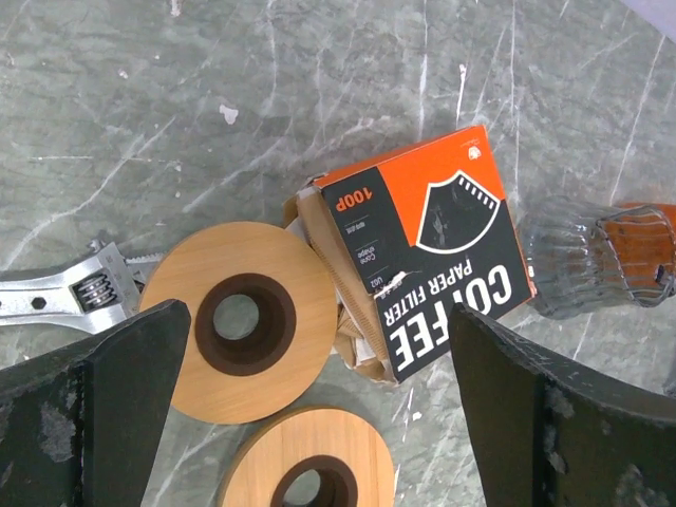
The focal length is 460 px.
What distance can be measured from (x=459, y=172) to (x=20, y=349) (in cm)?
27.8

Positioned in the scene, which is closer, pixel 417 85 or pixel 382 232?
pixel 382 232

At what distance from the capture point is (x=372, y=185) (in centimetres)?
27.5

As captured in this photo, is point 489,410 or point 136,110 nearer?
point 489,410

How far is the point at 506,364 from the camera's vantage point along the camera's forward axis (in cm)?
9.9

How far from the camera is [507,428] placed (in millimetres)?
99

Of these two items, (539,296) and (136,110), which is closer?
(136,110)

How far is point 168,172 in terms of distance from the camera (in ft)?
0.900

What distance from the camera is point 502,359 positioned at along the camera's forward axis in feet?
0.334

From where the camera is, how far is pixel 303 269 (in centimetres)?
28.0

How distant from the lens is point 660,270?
35.6 centimetres

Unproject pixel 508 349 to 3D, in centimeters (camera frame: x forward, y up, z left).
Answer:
(10.0, -2.1, -3.8)

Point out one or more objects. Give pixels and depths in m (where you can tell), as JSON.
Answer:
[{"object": "wrench", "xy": [24, 301], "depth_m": 0.230}, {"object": "ribbed glass server", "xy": [585, 259]}, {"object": "coffee filter box", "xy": [437, 254], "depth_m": 0.295}]

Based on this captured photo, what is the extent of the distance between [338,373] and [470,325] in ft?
0.691

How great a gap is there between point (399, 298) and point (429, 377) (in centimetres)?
11.3

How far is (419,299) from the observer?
0.950 feet

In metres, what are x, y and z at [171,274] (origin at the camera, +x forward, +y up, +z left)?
(0.244, -0.011, 0.090)

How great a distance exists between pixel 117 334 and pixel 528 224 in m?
0.367
